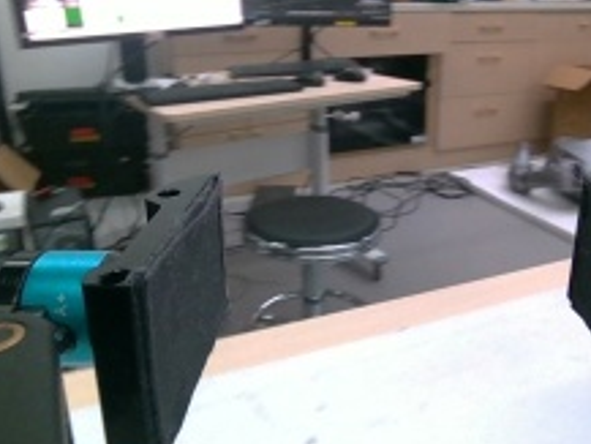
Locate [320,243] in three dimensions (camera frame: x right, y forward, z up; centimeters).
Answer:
(5.4, 125.0, -4.4)

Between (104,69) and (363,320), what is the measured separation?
2782 mm

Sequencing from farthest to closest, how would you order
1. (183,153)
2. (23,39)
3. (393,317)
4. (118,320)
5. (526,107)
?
(526,107), (183,153), (23,39), (393,317), (118,320)

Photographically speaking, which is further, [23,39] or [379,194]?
[379,194]

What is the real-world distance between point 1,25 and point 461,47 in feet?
7.267

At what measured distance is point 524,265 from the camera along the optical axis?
2.025 meters

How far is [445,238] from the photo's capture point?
227.0 centimetres

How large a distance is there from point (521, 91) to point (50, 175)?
7.983 feet

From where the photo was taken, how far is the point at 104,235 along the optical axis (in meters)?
2.398

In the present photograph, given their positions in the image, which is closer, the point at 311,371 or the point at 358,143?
the point at 311,371

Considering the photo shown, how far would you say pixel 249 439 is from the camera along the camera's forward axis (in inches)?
15.47

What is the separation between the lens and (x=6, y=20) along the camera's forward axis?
2.800 meters

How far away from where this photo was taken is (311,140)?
6.903 ft

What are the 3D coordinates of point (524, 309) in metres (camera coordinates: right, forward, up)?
(0.208, 0.527, -0.079)

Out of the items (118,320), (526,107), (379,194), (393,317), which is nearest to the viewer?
(118,320)

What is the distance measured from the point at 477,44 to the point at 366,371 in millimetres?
2846

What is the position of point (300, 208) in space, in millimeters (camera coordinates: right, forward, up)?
(16, 1439, 34)

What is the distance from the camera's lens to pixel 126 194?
285.8 cm

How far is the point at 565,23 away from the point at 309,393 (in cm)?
328.3

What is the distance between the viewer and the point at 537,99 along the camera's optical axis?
3189mm

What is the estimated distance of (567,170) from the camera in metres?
2.407

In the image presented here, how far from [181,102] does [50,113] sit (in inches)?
55.40

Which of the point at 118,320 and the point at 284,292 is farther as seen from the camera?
the point at 284,292
